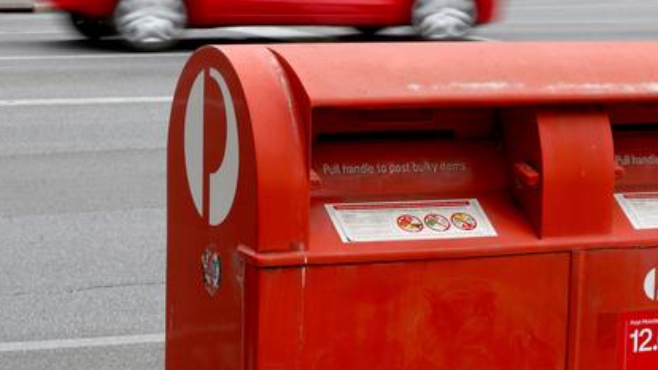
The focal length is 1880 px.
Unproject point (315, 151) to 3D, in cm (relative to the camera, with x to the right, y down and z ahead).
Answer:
(-3, -8, 457)

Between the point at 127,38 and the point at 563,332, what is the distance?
1266 centimetres

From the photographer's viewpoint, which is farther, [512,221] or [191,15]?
[191,15]

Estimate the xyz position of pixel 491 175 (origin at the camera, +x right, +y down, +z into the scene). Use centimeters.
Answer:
(41, -2, 475)

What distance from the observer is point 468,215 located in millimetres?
4638

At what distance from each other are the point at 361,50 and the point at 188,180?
545 millimetres

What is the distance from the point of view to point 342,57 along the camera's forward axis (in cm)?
455

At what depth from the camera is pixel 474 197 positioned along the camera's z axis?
15.4 feet

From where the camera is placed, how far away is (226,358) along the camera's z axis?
14.7 feet

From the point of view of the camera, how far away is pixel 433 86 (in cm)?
452

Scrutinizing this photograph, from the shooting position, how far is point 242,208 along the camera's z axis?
14.3ft

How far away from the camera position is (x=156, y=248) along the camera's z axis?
9.30m

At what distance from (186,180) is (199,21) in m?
12.6

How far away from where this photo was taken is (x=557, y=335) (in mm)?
4658

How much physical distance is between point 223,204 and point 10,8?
18.9 m

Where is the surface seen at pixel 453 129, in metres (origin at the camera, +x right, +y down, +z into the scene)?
(0.32, -0.14, 4.76)

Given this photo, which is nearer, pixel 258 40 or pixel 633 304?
pixel 633 304

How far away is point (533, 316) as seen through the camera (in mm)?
4613

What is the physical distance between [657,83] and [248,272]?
120cm

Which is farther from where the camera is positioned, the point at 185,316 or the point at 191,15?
the point at 191,15

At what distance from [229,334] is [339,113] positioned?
2.00 ft
